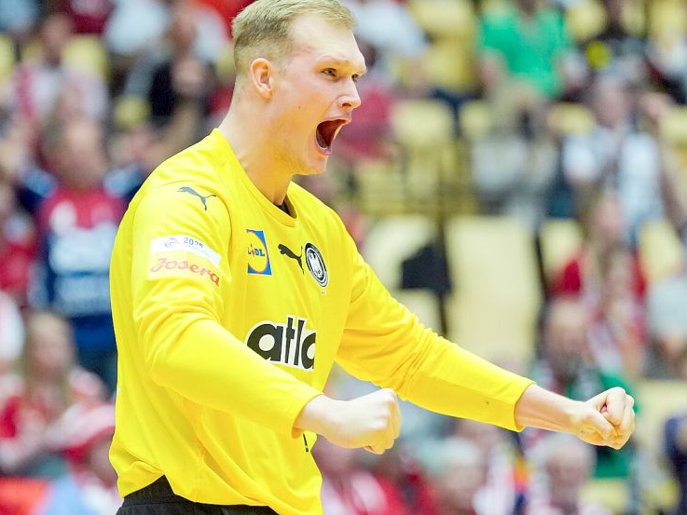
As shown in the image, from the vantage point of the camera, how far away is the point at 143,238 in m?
6.08

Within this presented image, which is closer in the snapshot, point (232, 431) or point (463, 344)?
point (232, 431)

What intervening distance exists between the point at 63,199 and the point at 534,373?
3.26 meters

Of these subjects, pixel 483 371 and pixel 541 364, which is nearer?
pixel 483 371

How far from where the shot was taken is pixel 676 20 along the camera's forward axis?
2448 centimetres

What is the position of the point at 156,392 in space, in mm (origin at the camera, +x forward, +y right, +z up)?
(6362, -456, -329)

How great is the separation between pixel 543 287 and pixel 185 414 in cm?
1280

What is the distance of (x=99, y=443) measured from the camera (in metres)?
13.9

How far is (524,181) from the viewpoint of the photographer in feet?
65.1

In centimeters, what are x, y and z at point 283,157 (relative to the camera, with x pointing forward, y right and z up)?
(683, -16, 26)

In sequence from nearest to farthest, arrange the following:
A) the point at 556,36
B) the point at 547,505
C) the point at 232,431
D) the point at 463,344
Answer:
the point at 232,431
the point at 547,505
the point at 463,344
the point at 556,36

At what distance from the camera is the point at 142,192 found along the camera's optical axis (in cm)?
643

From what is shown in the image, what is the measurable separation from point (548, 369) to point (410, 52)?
588 centimetres

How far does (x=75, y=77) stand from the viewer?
57.8ft

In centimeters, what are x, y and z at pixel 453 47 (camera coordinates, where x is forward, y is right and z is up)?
(2297, 96, 184)

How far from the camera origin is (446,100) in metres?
21.4

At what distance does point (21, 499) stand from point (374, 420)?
837cm

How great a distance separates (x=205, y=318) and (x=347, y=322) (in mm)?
1893

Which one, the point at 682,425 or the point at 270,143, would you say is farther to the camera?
the point at 682,425

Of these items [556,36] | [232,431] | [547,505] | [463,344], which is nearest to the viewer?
[232,431]

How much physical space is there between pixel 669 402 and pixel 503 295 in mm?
1919

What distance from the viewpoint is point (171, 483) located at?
6308 millimetres

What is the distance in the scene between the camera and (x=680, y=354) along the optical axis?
1772cm
